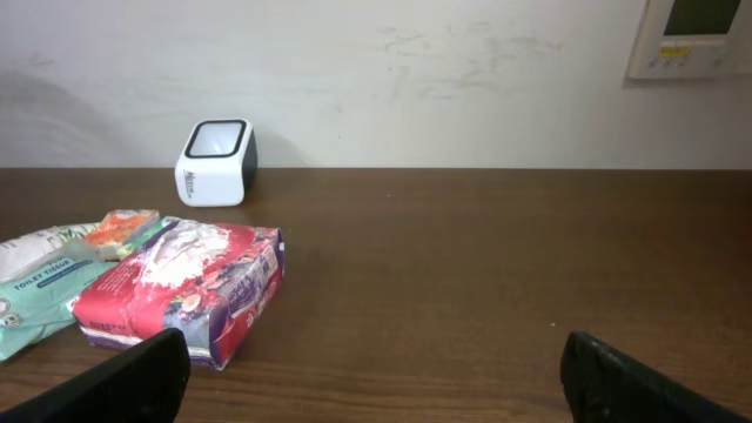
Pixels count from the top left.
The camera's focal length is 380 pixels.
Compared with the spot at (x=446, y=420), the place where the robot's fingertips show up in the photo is higher.
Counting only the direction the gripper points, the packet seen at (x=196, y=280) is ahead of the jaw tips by 17.4 centimeters.
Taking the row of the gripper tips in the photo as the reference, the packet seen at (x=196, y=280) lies above it.
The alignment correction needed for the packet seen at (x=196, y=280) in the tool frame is 13.8 centimeters to the left and 10.2 centimeters down.
